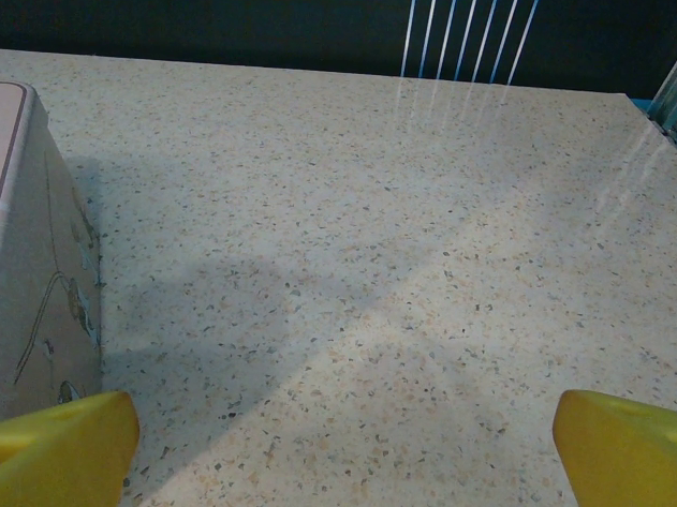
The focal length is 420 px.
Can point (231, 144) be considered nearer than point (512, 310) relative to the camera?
No

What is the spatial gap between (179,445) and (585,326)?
198 mm

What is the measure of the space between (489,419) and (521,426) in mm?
13

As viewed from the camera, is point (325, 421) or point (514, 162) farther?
point (514, 162)

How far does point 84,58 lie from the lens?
0.41m

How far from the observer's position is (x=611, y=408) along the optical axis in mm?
78

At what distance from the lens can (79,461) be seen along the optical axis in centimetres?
7.6

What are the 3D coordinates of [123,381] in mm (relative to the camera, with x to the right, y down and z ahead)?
(-93, 55, 179)

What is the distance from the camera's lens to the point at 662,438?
68mm

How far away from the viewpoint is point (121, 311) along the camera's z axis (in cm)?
20.5

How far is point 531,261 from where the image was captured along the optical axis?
0.24 metres

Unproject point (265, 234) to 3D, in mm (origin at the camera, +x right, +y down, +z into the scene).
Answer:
(-43, -11, 248)

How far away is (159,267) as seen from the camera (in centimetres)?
22.6

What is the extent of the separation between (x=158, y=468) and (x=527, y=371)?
0.16 m

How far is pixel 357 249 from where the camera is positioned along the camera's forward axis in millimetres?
243

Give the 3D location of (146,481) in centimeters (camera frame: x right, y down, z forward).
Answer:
(-7.1, 8.4, 15.2)

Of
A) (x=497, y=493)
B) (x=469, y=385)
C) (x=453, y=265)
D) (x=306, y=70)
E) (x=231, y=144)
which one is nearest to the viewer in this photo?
(x=497, y=493)

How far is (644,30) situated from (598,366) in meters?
0.37

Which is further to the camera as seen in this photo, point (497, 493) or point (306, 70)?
point (306, 70)

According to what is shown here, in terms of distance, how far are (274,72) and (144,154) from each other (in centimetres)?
16.8

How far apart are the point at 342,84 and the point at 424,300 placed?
0.26 m

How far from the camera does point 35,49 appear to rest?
43.7 centimetres

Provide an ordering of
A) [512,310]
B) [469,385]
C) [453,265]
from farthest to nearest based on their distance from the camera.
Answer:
[453,265]
[512,310]
[469,385]
